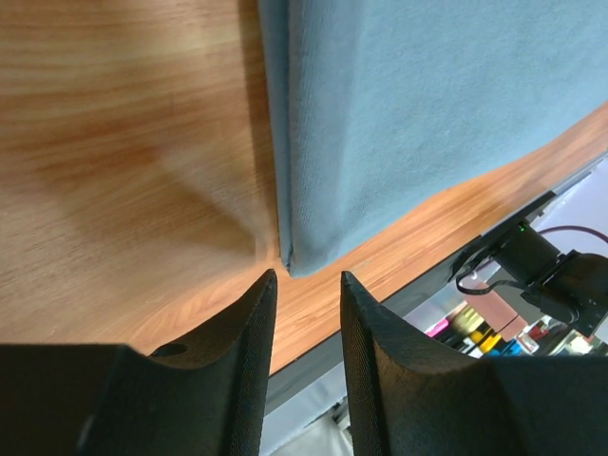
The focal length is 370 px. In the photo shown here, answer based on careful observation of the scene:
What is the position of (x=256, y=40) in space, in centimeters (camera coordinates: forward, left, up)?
(8.2, 1.2, 4.2)

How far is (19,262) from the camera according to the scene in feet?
0.281

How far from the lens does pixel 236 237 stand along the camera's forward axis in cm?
13.2

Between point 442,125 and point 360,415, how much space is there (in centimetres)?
10.2

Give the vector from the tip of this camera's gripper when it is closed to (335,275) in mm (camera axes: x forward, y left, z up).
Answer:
(77, -17, -7)

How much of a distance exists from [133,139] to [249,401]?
6.3 cm

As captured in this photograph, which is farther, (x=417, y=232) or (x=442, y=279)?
(x=442, y=279)

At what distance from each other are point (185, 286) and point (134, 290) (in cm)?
2.0

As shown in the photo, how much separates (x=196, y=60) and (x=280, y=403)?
0.392m

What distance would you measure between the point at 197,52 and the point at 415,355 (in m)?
0.075

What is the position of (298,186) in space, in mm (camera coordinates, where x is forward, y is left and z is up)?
(112, 4, 13)

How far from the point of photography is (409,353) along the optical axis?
72mm

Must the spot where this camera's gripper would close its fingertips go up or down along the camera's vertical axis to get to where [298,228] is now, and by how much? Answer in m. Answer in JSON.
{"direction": "up", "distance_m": 0.021}

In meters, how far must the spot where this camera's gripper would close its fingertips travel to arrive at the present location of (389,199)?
0.047

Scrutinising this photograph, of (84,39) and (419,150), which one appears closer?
(84,39)

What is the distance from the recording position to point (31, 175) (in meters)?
0.073

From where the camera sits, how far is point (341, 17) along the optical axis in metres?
0.078

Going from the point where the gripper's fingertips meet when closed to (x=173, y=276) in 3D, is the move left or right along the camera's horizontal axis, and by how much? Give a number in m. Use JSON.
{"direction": "left", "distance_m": 0.046}

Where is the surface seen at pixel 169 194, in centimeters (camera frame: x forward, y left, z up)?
(9.9, 3.8, 1.0)

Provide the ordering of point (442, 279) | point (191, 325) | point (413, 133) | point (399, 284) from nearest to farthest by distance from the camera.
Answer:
point (413, 133) → point (191, 325) → point (399, 284) → point (442, 279)

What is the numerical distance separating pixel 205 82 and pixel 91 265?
0.059 m

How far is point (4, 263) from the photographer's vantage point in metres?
0.084

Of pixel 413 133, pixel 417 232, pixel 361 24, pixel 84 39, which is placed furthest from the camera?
pixel 417 232

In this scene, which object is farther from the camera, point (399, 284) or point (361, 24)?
point (399, 284)

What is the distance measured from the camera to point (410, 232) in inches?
10.12

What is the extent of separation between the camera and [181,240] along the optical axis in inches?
4.56

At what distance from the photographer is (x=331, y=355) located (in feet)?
1.258
